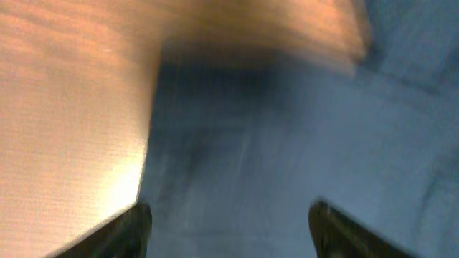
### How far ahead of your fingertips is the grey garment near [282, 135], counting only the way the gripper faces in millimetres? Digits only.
102

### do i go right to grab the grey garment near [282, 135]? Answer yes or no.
yes

